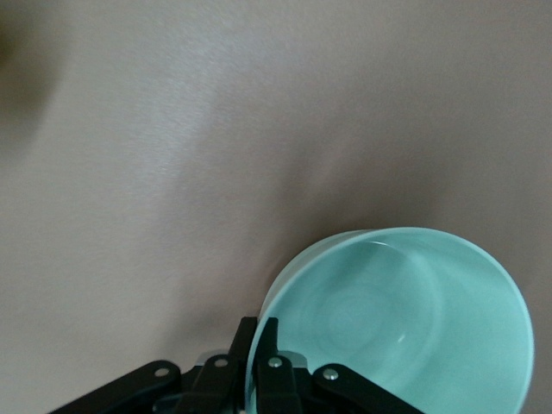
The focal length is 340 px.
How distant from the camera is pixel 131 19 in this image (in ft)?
0.433

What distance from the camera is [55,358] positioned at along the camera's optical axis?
165 millimetres

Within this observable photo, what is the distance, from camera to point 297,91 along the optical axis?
14.1 cm

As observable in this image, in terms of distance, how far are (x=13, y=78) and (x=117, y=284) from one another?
96mm

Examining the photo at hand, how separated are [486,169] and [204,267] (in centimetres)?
13.8

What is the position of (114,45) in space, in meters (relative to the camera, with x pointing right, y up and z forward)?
(-0.066, 0.067, 0.134)

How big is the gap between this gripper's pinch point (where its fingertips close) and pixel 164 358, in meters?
0.049

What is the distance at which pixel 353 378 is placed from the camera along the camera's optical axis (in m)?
0.107

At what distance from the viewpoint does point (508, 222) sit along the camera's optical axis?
6.25 inches

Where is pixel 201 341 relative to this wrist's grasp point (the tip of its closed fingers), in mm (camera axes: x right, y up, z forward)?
(-28, -3, 2)

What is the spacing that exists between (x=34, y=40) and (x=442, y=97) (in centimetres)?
17.0

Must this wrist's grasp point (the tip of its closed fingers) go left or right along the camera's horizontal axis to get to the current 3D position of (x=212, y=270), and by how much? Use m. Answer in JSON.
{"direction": "left", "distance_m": 0.021}

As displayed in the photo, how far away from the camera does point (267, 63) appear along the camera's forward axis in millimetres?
138

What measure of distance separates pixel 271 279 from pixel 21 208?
116 millimetres

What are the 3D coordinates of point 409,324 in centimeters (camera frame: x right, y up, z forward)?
(6.8, -6.0, 17.4)

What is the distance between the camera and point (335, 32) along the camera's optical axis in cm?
13.6

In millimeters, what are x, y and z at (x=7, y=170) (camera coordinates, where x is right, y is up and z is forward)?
(-117, 17, 143)

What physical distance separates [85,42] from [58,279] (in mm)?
105

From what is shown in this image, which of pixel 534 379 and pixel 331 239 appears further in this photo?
pixel 534 379

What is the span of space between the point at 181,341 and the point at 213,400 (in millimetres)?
82

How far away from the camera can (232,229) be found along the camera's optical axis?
0.154 metres

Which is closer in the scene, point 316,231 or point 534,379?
point 316,231

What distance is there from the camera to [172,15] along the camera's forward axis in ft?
0.434

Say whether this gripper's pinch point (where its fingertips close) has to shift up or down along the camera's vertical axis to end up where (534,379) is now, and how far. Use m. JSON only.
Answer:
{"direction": "down", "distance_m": 0.030}

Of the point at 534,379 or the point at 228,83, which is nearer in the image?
the point at 228,83
